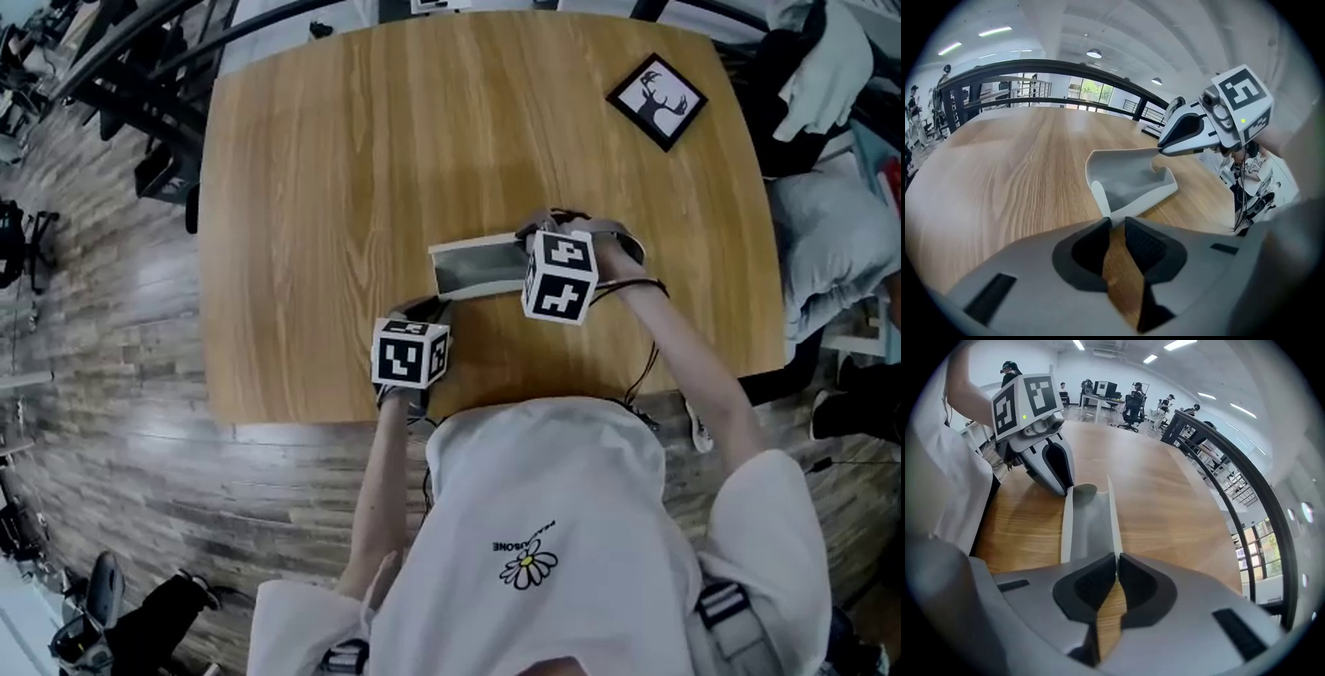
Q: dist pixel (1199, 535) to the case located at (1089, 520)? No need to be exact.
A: 29 cm
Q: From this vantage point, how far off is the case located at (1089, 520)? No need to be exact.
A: 16 cm
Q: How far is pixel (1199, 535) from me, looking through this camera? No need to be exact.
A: 22 cm
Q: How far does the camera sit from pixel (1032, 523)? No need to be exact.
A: 14 cm
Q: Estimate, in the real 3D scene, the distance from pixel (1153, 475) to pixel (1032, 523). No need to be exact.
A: 33 cm
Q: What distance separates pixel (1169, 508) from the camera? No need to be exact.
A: 24 cm
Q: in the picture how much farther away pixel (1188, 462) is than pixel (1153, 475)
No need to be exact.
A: 19 cm
